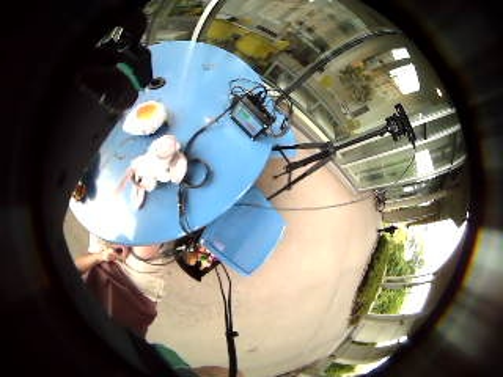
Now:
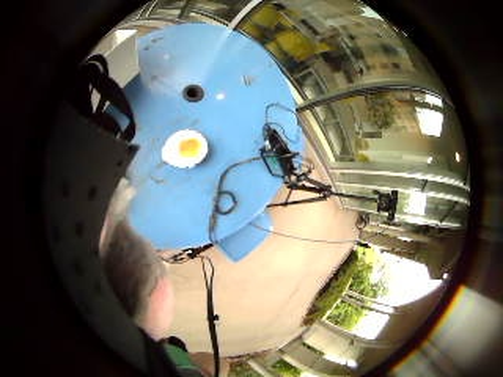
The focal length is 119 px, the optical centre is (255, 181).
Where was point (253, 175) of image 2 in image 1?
[227, 139]
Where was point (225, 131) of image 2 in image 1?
[188, 103]
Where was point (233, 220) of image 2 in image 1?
[212, 198]
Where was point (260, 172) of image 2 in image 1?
[234, 134]
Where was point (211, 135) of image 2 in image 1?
[174, 109]
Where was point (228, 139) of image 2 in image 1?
[192, 109]
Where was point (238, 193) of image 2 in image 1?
[212, 162]
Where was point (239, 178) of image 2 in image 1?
[210, 143]
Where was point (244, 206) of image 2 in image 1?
[224, 178]
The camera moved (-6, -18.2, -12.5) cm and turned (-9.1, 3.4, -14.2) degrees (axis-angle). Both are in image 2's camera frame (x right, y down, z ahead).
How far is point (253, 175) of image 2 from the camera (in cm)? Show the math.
Match in image 1: (227, 139)
Lens distortion: small
Without the rotation = (227, 139) rotated by (9.1, -3.4, 14.2) degrees = (232, 108)
Disparity in y = 108 - 175 = -67 px
Pixels from centre = 108 - 181 = -73 px
Depth = (focal length * move down - pixels from centre * move ahead) / disparity = (119 * (-18.2) - (-73) * (-12.5)) / (-67) = (-2165.8 - 912.5) / (-67) = -3078.3 / (-67) = 45.9 cm
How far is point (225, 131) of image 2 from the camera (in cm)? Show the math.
Match in image 1: (188, 103)
Lens distortion: too large to triangulate
Depth ≈ 38.1 cm
